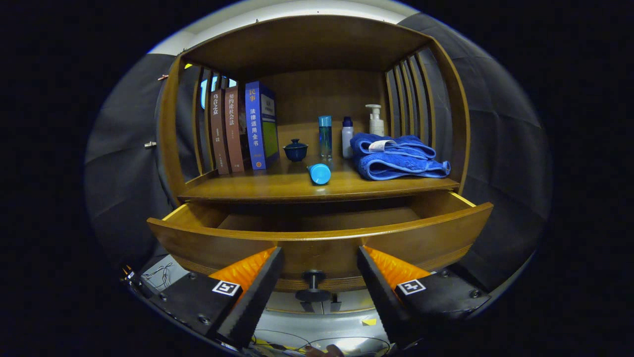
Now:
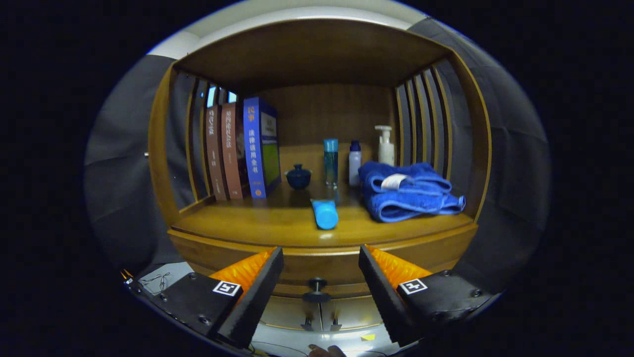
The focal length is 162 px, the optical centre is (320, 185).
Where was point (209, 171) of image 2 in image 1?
[213, 148]
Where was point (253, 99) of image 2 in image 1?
[254, 83]
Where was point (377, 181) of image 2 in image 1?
[365, 144]
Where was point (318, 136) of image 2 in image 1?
[313, 114]
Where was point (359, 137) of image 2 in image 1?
[351, 114]
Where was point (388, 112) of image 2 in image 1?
[378, 94]
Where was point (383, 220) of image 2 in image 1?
[373, 178]
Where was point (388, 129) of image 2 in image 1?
[378, 107]
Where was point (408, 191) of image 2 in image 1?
[394, 153]
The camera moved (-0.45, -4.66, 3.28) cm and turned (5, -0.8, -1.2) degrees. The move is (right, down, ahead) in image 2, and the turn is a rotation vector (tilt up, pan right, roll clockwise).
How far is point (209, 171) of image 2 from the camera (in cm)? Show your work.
Same point in image 1: (213, 148)
Lens distortion: too large to triangulate
Depth ≈ 31.2 cm
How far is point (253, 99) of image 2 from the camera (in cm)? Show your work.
Same point in image 1: (254, 83)
Lens distortion: too large to triangulate
Depth ≈ 28.6 cm
